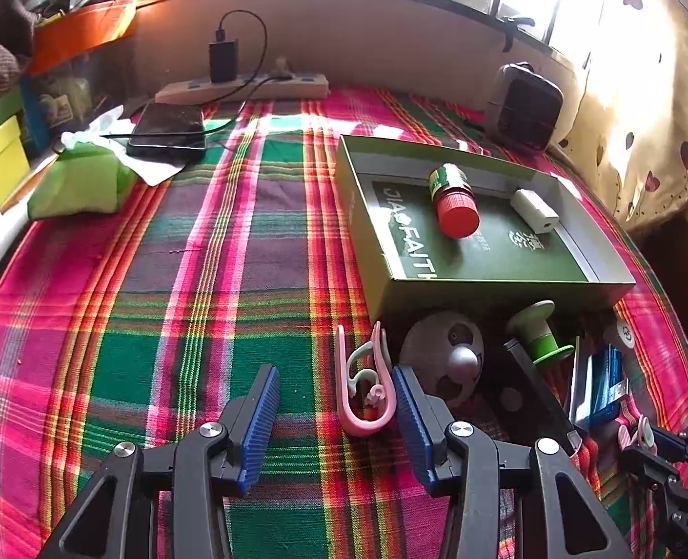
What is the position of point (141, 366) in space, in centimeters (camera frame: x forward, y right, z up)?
(11.4, -9.6, -4.0)

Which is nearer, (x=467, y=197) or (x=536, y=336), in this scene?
(x=536, y=336)

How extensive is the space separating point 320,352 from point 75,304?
150 mm

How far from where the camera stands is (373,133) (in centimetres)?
29.9

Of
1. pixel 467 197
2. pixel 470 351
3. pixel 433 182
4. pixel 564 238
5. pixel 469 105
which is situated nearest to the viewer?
pixel 470 351

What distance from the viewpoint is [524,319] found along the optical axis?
0.134m

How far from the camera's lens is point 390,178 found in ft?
0.776

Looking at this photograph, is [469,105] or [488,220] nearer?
[488,220]

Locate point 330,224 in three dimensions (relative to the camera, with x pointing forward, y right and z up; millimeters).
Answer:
(191, -8, 35)

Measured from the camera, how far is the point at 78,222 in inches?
6.55

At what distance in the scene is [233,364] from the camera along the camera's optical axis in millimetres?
124

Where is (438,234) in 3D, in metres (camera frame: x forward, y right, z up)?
(0.198, 0.065, 0.031)

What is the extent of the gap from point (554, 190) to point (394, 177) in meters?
0.188

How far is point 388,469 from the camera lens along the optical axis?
103 mm

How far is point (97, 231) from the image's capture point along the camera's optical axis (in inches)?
6.43

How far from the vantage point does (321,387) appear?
0.124 meters

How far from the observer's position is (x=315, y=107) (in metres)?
0.343

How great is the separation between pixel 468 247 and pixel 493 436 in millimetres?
126

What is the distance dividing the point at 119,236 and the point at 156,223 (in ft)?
0.098

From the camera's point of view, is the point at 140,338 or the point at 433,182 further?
the point at 433,182

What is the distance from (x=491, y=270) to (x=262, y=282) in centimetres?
14.5

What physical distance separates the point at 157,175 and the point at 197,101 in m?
0.239

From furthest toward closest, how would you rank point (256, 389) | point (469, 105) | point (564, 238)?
1. point (469, 105)
2. point (564, 238)
3. point (256, 389)
